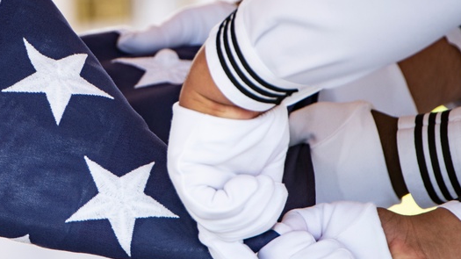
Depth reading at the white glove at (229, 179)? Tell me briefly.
Approximately 84.2 cm.
